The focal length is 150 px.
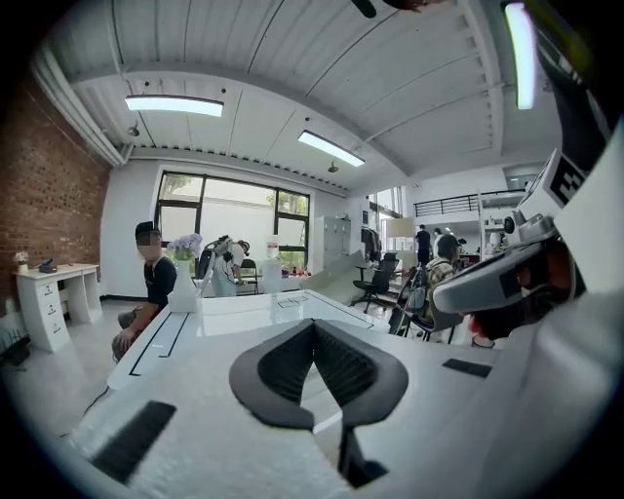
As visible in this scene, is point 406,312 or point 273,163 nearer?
point 406,312

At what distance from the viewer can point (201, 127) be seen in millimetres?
1577

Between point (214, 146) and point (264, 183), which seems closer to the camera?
point (214, 146)

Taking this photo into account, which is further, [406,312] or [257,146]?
[257,146]

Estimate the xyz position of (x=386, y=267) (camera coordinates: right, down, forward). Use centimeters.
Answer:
(144.7, 40.3, 263.0)

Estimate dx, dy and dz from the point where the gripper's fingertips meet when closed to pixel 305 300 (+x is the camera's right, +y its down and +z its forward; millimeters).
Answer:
(-38, 237, 650)

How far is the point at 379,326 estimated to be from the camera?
0.458m

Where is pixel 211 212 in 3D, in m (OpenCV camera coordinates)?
(-2.110, -0.711, 2.719)

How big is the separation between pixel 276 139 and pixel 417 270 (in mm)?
2722

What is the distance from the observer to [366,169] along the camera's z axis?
298.5 centimetres

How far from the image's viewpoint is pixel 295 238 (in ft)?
12.619

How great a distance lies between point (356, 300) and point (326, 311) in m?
2.389

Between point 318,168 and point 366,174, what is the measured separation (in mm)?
1181

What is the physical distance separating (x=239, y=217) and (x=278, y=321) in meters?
3.093

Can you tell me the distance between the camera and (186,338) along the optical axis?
1.022 ft

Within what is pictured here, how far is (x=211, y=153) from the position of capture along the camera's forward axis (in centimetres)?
229.0

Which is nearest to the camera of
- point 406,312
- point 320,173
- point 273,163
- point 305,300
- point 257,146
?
point 305,300

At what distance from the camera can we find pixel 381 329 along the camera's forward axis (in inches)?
17.17

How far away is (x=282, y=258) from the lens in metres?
3.651

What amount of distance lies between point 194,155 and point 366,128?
3.075 m

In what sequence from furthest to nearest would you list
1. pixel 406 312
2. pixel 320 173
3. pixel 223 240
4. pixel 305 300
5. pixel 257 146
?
pixel 320 173
pixel 257 146
pixel 223 240
pixel 406 312
pixel 305 300

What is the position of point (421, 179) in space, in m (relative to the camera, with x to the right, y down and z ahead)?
(2.329, -1.412, 2.518)

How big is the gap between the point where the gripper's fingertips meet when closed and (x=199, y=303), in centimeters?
69.9

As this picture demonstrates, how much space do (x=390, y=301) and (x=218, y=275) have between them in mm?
3051

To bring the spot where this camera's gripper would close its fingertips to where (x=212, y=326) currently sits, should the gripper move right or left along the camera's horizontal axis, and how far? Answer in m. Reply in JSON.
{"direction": "left", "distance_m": 0.348}

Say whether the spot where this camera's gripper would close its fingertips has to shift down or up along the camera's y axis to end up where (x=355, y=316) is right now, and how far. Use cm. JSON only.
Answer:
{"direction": "down", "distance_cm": 23.8}

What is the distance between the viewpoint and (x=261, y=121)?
1.690m
